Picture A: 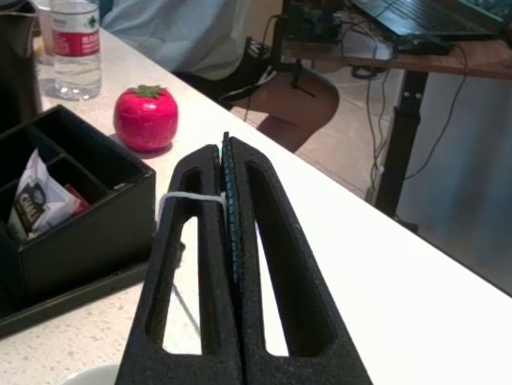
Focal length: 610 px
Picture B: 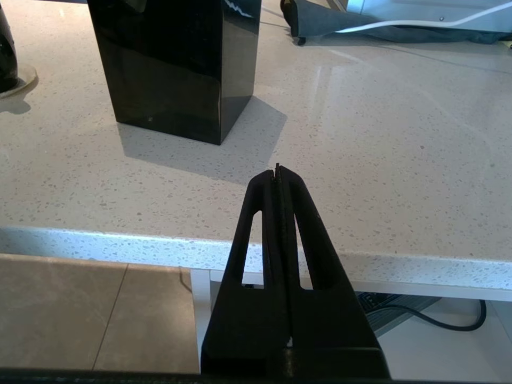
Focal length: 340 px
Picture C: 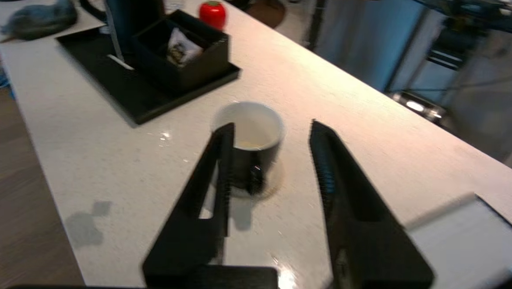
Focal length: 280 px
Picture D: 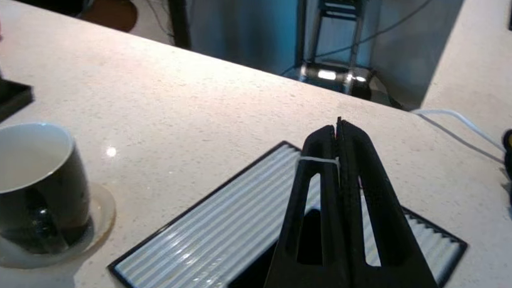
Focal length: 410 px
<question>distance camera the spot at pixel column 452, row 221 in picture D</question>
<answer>400 millimetres from the camera.</answer>
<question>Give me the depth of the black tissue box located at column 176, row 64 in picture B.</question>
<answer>321 millimetres from the camera.</answer>
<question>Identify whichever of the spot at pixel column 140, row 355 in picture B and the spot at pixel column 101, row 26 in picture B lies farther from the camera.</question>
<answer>The spot at pixel column 140, row 355 in picture B, it's more distant.</answer>
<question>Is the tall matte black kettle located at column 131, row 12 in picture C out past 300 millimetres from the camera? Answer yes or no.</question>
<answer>yes</answer>
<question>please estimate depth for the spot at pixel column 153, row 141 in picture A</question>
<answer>Depth: 688 millimetres.</answer>
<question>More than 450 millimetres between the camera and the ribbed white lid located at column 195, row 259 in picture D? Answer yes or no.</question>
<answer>no</answer>
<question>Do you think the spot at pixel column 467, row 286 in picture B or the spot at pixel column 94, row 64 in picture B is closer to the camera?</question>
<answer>That's the spot at pixel column 467, row 286 in picture B.</answer>
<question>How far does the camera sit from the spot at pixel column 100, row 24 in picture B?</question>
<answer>Its depth is about 316 millimetres.</answer>
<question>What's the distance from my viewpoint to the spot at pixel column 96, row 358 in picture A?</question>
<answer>About 426 millimetres from the camera.</answer>
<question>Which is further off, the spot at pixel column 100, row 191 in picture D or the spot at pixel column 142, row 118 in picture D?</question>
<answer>The spot at pixel column 142, row 118 in picture D is further away.</answer>
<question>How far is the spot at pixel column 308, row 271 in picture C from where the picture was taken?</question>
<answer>Roughly 329 millimetres.</answer>
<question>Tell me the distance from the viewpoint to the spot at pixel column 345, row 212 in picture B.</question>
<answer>325 millimetres or so.</answer>
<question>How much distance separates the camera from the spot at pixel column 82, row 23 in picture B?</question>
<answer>Approximately 593 millimetres.</answer>
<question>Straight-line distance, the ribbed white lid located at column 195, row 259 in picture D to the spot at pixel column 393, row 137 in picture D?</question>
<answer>Just about 369 millimetres.</answer>
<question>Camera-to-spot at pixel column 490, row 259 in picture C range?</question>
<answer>Depth: 185 millimetres.</answer>
